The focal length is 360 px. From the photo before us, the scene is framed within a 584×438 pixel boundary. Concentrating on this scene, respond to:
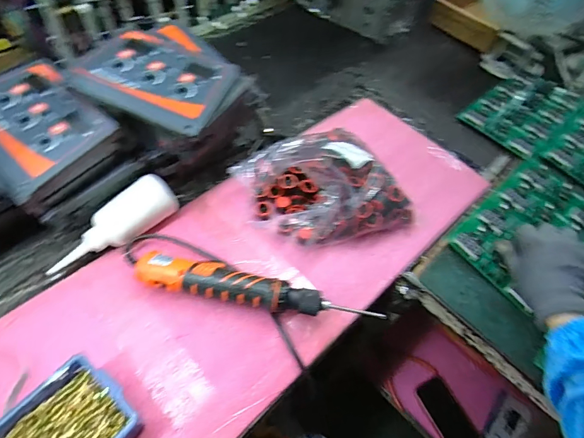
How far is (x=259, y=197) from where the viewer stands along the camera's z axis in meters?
0.535

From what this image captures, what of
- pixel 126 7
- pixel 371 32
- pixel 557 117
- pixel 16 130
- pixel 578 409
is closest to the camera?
pixel 578 409

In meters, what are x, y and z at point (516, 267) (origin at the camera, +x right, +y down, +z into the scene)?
(0.291, 0.063, 0.470)

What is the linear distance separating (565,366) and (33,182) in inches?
24.05

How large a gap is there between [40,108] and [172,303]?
0.961 feet

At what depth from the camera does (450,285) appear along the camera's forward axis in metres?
0.513

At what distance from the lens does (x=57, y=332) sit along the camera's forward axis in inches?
16.71

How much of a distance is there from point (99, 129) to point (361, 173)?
34.0 centimetres

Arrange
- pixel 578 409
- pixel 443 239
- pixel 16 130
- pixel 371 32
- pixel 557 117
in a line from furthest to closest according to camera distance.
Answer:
pixel 371 32 → pixel 557 117 → pixel 443 239 → pixel 16 130 → pixel 578 409

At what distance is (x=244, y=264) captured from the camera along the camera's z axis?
491 mm

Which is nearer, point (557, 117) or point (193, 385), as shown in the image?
point (193, 385)

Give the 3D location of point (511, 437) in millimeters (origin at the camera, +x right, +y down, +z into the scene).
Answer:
(459, 456, 756)

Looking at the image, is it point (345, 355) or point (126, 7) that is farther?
point (345, 355)

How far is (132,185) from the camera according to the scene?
0.486 m

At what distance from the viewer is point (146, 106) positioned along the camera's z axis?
437mm

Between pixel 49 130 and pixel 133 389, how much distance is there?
0.318 metres

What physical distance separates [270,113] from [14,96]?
37.3cm

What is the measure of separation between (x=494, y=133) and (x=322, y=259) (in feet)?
1.310

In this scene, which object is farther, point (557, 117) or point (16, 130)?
point (557, 117)

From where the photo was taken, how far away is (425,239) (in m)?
0.527

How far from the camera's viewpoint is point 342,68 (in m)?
0.766

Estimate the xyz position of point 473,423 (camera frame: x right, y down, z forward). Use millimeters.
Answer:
(386, 434, 771)

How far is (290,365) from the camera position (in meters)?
0.424
